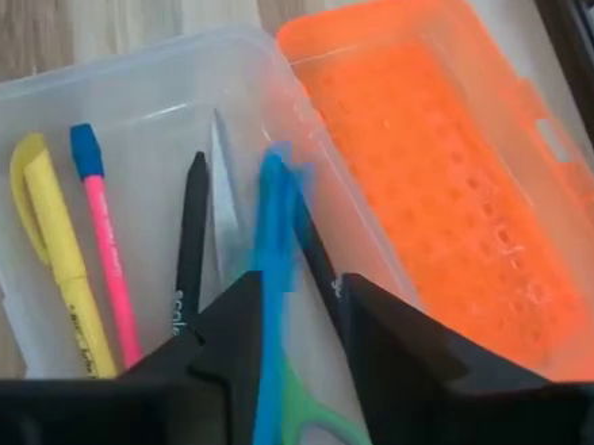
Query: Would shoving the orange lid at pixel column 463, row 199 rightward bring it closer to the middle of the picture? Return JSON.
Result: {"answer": "no"}
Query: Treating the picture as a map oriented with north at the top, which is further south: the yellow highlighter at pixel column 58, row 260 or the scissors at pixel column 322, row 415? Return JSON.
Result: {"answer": "the scissors"}
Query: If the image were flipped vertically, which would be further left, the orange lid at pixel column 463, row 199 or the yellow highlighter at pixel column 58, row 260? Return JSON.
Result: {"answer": "the yellow highlighter"}
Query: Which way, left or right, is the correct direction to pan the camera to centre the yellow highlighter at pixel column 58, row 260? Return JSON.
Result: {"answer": "left"}
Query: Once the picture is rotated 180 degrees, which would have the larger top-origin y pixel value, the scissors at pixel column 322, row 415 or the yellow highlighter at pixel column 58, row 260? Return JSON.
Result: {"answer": "the yellow highlighter"}
